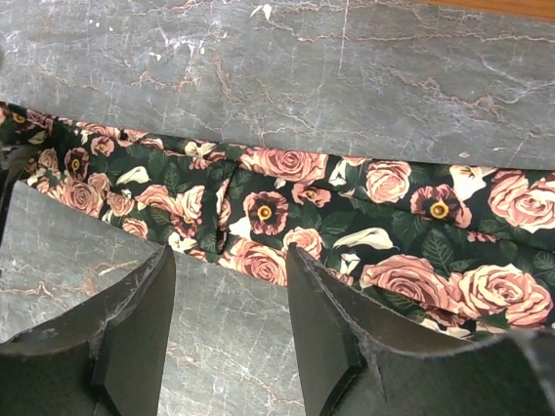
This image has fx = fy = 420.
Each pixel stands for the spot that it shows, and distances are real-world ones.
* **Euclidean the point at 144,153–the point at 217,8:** 92mm
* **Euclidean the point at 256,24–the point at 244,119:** 51mm
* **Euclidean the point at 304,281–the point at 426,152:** 105mm
